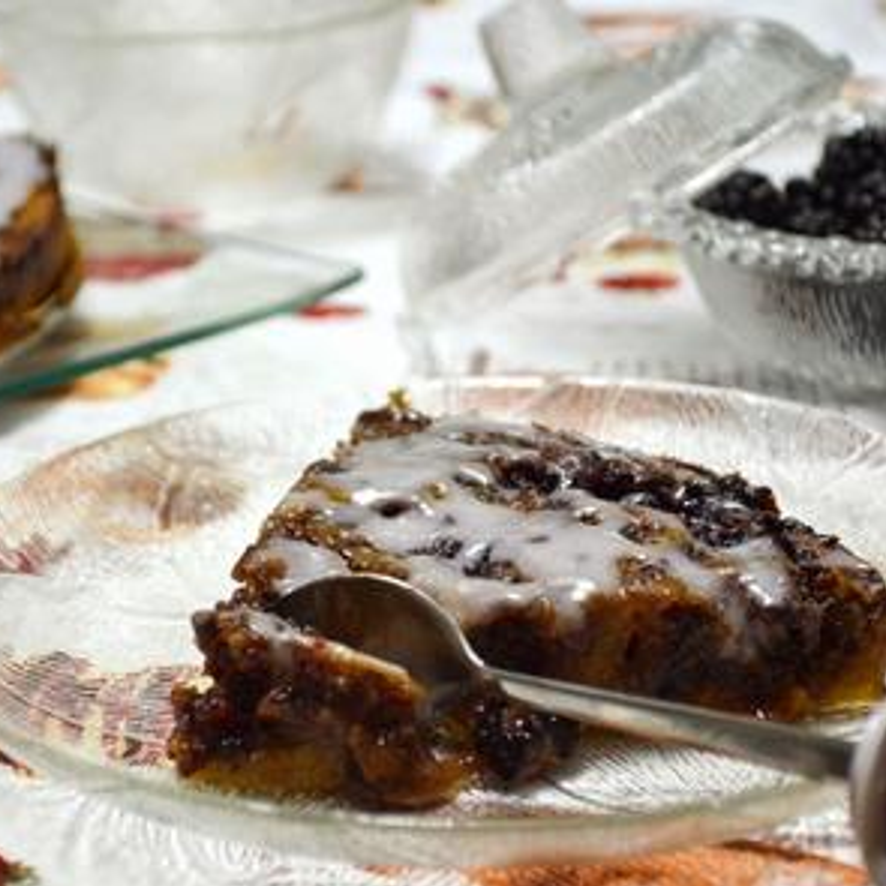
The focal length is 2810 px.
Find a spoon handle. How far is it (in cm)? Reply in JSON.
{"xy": [686, 725], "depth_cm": 45.5}
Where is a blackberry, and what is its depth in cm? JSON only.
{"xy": [860, 154], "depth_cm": 67.3}
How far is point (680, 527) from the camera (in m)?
0.523
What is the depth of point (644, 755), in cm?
48.7
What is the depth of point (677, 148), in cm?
67.6
